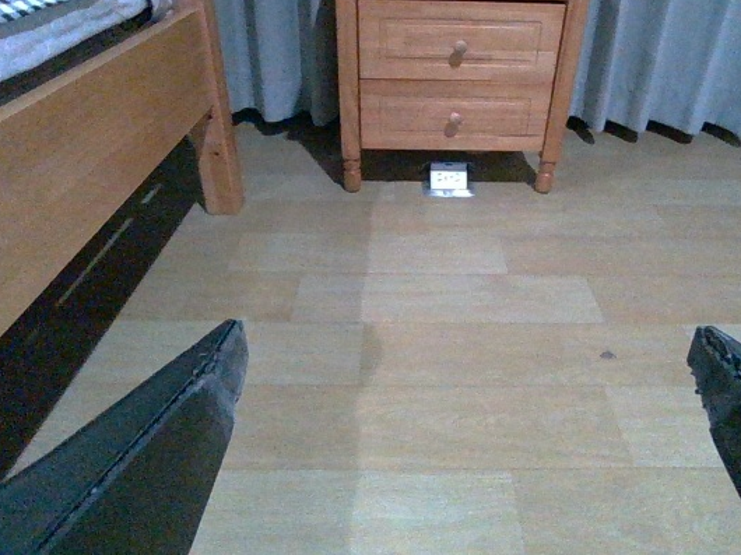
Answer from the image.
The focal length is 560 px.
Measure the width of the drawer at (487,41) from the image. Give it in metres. 0.140m
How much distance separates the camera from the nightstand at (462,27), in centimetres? 103.1cm
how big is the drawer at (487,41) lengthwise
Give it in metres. 0.374m
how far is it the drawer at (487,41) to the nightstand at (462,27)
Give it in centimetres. 5.5cm
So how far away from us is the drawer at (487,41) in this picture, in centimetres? 104.7cm
